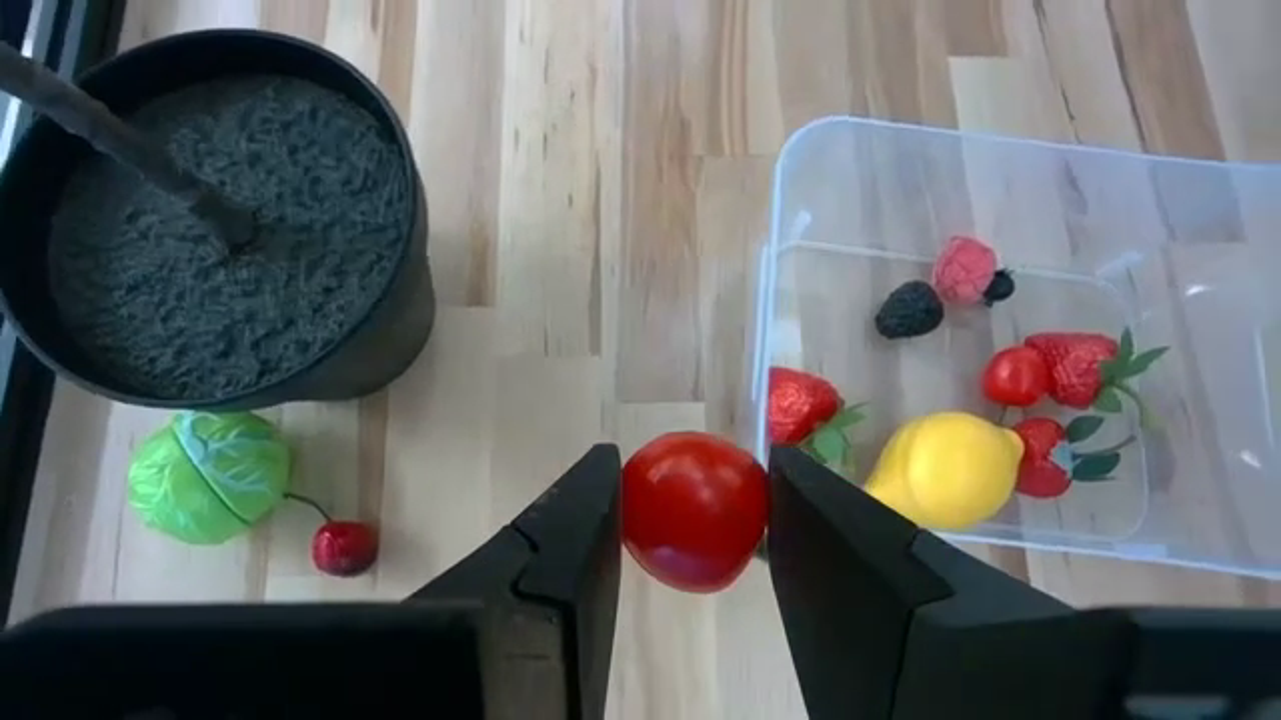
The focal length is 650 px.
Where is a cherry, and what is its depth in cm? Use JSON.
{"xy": [345, 545], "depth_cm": 23.7}
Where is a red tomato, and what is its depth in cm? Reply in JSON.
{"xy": [693, 515], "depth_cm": 9.7}
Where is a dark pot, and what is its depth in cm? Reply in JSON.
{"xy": [211, 221], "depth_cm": 18.4}
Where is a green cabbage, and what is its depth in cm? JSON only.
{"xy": [211, 477], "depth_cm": 22.3}
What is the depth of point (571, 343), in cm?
27.2
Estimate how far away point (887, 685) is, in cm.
6.3
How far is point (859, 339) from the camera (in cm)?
27.8
